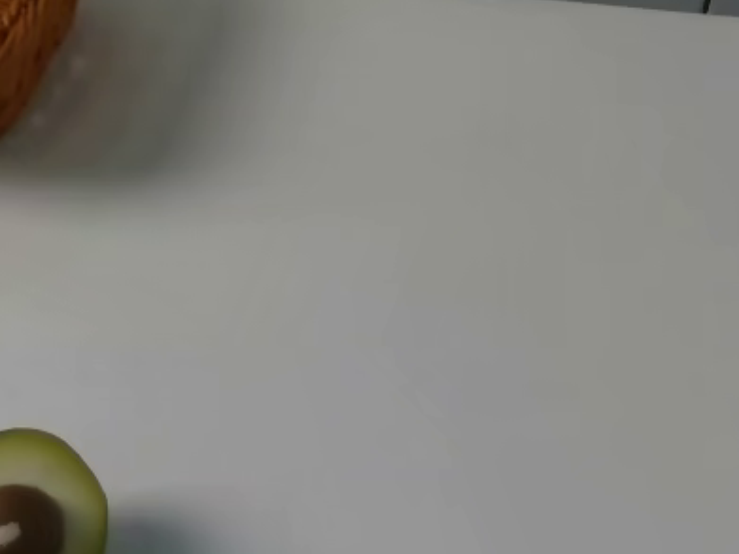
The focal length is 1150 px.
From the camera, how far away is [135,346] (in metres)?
0.478

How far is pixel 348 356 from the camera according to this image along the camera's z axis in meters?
0.477

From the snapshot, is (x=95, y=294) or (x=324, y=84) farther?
(x=324, y=84)

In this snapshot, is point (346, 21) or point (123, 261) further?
point (346, 21)

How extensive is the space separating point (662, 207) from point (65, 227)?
0.902ft

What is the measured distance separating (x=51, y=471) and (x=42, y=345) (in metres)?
0.100

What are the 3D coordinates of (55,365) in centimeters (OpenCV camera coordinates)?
(-12.4, 3.5, 47.0)

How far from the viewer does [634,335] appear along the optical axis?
0.491m

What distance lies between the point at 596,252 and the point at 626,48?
0.533 feet

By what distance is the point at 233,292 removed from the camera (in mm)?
499

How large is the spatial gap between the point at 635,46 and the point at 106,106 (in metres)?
0.284

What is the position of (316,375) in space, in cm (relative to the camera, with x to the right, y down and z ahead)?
(-2.2, 4.0, 47.0)

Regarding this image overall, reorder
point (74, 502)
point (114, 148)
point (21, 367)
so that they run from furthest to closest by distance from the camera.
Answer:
1. point (114, 148)
2. point (21, 367)
3. point (74, 502)

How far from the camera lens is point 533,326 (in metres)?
0.492

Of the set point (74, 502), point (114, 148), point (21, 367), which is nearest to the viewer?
point (74, 502)

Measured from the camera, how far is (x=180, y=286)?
50.1cm

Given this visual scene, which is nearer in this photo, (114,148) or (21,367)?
(21,367)

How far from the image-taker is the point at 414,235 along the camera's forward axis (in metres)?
0.528

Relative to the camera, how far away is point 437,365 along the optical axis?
0.476m

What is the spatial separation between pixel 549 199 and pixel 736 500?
0.176m

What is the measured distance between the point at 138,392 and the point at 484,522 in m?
0.146

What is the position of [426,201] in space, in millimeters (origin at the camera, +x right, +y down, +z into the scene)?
(27, -36, 544)

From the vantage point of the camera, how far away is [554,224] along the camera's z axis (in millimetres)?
536
